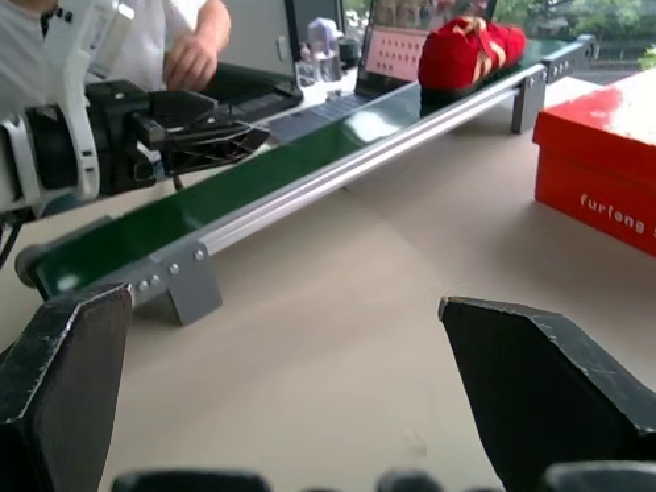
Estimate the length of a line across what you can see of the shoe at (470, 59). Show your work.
True size ≈ 6.9 cm
Opposite edges: (449, 23), (483, 81)
Size in the image = √((483 − 449)² + (81 − 23)²) = 67 px
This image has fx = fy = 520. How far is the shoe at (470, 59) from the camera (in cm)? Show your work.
Distance = focal length × true size / size in the image = 520 × 6.9 / 67 = 53.6 cm
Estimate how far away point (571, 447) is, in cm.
6.7
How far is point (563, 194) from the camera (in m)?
0.432
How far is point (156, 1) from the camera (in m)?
0.947
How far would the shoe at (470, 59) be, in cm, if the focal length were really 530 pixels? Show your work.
Distance = focal length × true size / size in the image = 530 × 6.9 / 67 = 54.6 cm
